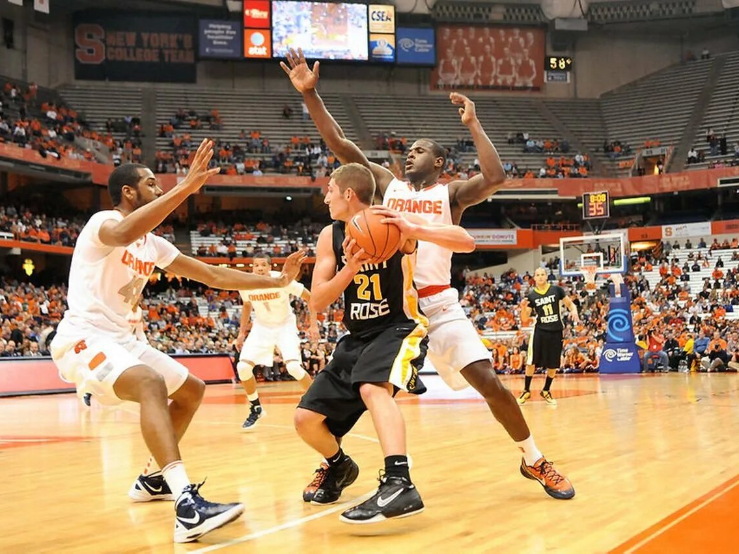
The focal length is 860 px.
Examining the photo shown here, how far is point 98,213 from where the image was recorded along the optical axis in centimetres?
494

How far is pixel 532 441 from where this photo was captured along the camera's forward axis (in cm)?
526

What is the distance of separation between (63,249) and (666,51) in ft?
123

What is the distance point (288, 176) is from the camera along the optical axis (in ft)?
137

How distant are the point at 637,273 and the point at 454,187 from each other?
1292 inches

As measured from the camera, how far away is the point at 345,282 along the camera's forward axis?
4.41m

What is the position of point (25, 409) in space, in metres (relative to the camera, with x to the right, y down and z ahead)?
(-5.91, 2.27, 14.66)

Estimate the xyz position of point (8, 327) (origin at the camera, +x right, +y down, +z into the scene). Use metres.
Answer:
(-10.07, 1.40, 23.79)

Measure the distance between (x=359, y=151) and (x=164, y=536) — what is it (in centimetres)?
288

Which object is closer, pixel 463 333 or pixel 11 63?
pixel 463 333

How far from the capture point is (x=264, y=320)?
11519 mm

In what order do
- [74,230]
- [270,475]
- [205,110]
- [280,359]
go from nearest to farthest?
[270,475]
[280,359]
[74,230]
[205,110]

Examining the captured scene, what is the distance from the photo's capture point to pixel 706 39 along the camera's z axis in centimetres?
5165

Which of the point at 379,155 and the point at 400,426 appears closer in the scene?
the point at 400,426

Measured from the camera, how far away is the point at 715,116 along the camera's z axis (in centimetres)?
4601

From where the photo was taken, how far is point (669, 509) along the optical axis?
4.56m

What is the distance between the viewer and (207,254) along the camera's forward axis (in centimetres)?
3878

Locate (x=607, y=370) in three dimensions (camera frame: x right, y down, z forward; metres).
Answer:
(6.77, 2.65, 24.42)

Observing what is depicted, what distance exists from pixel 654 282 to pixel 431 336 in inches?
1286

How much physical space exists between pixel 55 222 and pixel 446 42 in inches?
1000

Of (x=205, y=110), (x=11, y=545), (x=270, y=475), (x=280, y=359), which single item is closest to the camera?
(x=11, y=545)

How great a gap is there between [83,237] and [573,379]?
17.9 meters

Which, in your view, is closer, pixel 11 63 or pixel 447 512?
pixel 447 512
